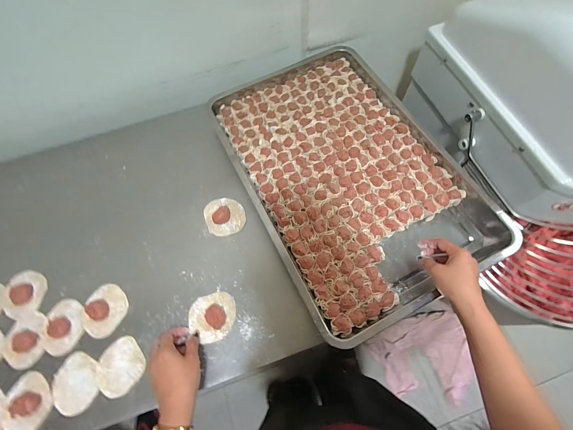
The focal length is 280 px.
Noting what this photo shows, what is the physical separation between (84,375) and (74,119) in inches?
22.95

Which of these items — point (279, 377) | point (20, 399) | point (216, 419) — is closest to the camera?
point (20, 399)

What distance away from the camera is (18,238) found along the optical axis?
569 mm

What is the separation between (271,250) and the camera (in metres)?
0.536

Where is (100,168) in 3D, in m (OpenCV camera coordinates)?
(-0.418, -0.105, 0.622)

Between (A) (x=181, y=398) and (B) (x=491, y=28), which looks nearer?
(A) (x=181, y=398)

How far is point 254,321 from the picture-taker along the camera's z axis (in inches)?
19.27

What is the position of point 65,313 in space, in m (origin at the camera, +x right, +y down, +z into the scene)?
(-0.406, 0.180, 0.506)

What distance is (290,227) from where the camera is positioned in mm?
522

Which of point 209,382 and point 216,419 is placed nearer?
point 209,382

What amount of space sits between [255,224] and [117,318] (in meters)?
0.303

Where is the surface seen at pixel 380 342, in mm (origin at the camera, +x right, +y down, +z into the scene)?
(393, 533, 1159)

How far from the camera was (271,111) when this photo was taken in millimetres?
632

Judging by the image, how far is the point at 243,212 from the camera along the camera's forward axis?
573mm

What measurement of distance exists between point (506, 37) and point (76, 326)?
3.132ft

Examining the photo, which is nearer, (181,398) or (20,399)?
(181,398)

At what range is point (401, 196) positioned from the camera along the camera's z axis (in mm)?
535

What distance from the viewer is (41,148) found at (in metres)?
0.678

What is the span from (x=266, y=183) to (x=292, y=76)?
1.001ft

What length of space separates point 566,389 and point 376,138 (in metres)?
1.580

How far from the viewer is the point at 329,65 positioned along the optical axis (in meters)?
0.680

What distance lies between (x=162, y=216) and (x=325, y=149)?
372mm

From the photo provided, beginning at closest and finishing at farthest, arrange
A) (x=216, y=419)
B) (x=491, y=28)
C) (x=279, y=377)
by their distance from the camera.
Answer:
(x=491, y=28)
(x=216, y=419)
(x=279, y=377)
